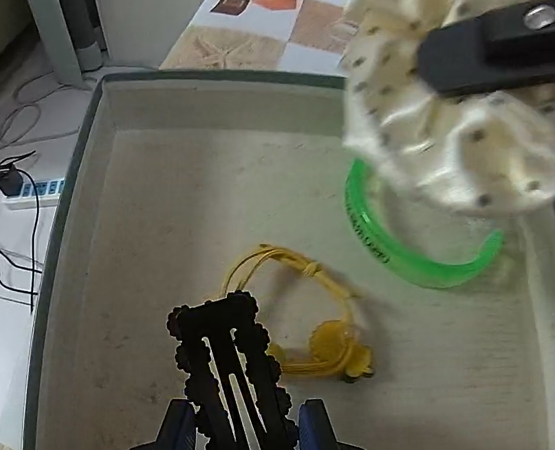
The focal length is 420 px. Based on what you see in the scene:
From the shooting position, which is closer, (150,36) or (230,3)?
(230,3)

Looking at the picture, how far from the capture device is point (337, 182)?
194 mm

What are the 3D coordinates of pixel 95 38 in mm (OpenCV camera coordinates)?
(-440, -494, 934)

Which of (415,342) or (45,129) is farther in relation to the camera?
(45,129)

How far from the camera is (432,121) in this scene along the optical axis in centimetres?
9.8

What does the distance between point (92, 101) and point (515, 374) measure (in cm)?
21.8

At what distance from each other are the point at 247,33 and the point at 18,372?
22.8 centimetres

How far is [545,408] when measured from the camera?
0.152 metres

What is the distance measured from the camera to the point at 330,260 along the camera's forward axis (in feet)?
0.569

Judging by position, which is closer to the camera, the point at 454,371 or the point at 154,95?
the point at 454,371

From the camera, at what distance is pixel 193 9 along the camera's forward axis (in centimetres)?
88.7

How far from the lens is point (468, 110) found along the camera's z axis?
0.092 metres

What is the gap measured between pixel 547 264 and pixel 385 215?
8.3 centimetres

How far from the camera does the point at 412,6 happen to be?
103 mm

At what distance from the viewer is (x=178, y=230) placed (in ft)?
0.568

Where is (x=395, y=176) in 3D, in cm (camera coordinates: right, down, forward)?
(2.9, -1.2, 10.0)

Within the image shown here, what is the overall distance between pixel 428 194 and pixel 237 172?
10.9 cm

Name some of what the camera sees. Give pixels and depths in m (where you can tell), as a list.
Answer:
- yellow cord hair tie [311,329]
- black scalloped hair clip [235,424]: 0.111 m
- glass tray [78,163]
- green bangle [388,245]
